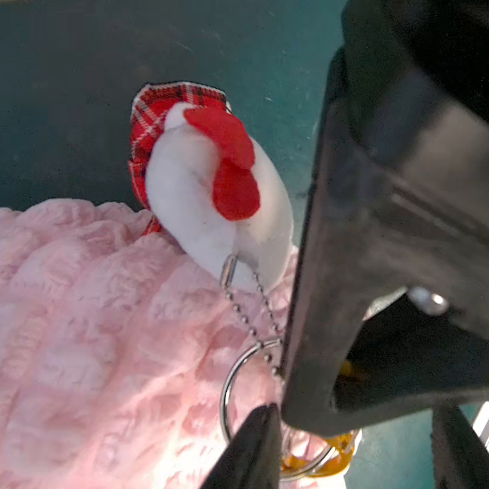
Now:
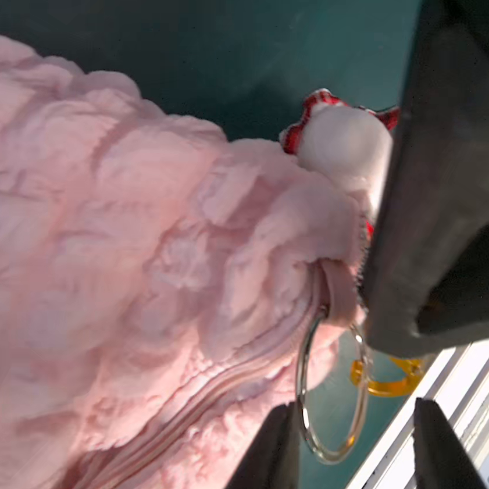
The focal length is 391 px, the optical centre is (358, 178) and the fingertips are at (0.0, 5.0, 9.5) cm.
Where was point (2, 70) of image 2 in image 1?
[68, 231]
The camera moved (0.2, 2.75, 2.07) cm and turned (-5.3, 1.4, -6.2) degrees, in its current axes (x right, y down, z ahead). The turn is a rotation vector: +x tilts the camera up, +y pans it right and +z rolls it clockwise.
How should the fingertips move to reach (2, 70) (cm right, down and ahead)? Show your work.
Same point in image 1: (68, 231)
Lens distortion: small, but non-square pixels can throw off triangulation
Depth by eye ≈ 12.1 cm
Right of the camera ≈ -11.1 cm
Down from the camera ≈ -3.2 cm
Offset = (right, down, depth) - fingertips = (-11.1, -3.2, 12.1) - (0.0, 5.0, 9.5) = (-11.1, -8.2, 2.6) cm
Between the fingers? no
